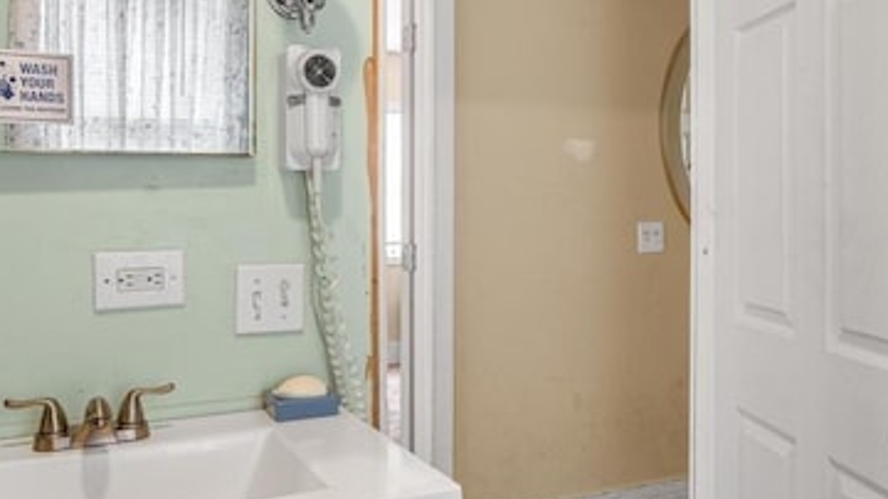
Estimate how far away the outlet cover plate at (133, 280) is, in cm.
128.1
